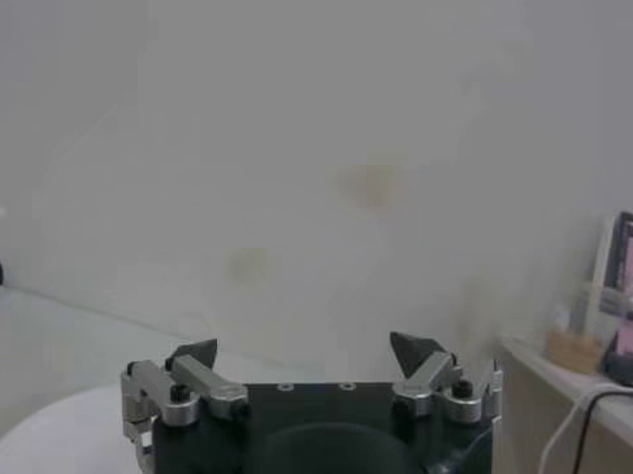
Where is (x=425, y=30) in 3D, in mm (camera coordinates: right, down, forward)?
(158, -301, 639)

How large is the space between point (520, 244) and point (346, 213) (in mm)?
283

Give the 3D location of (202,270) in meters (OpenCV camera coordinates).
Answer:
(-0.179, 0.053, 0.658)

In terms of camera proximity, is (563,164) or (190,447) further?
(563,164)

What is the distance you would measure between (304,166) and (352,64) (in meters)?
0.164

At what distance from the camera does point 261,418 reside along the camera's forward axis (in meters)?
0.145

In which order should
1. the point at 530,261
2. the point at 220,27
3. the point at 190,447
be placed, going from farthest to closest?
1. the point at 530,261
2. the point at 220,27
3. the point at 190,447

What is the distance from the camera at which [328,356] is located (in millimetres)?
691

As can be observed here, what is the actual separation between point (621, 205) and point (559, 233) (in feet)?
0.353

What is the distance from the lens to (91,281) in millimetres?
645

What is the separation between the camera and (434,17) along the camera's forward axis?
638 mm

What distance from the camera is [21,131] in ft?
2.028

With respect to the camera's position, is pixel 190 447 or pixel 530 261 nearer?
pixel 190 447

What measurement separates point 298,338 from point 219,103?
0.382 metres

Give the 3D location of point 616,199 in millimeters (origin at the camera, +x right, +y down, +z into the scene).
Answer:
(472, -59, 705)

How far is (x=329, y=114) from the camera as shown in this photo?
2.109 ft

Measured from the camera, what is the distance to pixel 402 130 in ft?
2.149

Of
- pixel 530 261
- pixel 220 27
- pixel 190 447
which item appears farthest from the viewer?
pixel 530 261

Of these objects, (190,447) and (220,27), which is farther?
(220,27)

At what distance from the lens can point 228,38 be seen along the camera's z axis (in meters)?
0.619

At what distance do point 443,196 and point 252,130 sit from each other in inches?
12.14

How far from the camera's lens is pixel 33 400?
1.341 ft

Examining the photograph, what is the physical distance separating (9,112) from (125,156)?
7.25 inches
